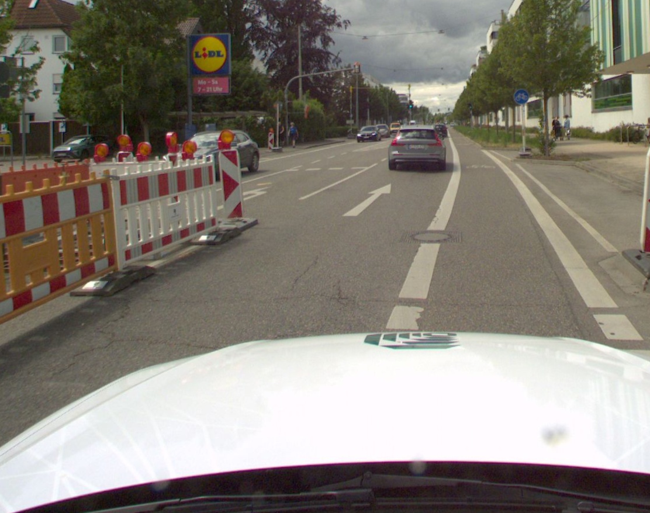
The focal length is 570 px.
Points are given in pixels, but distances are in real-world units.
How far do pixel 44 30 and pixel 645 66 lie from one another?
38558 mm

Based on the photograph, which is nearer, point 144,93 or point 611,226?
point 611,226

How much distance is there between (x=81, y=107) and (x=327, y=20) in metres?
40.2

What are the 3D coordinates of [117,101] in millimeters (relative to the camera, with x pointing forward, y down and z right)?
(30296, -8039, -10724)

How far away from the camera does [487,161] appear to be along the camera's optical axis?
69.4ft

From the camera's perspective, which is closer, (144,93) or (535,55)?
(535,55)

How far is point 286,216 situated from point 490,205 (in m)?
3.51

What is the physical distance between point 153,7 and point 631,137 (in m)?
27.3

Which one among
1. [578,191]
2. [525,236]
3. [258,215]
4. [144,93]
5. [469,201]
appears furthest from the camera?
[144,93]

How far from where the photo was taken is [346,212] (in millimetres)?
9353

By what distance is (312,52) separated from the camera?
63.1m

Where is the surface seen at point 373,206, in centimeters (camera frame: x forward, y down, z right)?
(1004, -86, 88)

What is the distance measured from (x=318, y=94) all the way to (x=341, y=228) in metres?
60.0

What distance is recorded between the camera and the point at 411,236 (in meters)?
7.41

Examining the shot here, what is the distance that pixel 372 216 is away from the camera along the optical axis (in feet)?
29.5

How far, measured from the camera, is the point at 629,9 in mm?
19673

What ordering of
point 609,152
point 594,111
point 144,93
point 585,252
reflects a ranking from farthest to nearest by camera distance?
point 594,111, point 144,93, point 609,152, point 585,252

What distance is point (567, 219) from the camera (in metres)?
8.11

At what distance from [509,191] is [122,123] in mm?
26344

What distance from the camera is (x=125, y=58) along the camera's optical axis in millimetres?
30107

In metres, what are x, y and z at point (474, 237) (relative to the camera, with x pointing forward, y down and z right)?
(7.12, -0.22, 1.90)

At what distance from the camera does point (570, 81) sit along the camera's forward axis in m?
18.8

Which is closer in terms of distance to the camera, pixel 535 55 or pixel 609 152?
pixel 535 55
